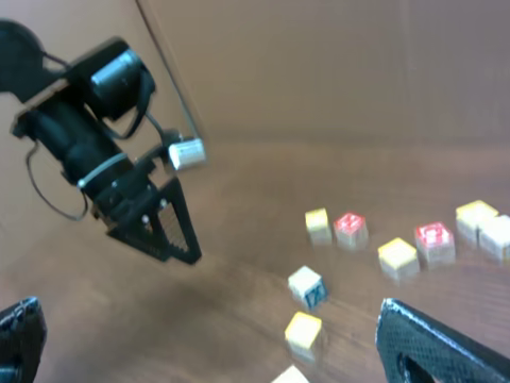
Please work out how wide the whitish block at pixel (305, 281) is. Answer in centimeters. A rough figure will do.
Around 4 centimeters, I'd say.
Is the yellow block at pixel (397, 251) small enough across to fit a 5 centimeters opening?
yes
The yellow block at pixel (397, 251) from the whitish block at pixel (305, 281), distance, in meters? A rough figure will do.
approx 0.11 meters
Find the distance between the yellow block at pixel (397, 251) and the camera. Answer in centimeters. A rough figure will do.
Depth: 39 centimeters.
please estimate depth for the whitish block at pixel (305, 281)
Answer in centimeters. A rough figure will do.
About 41 centimeters.
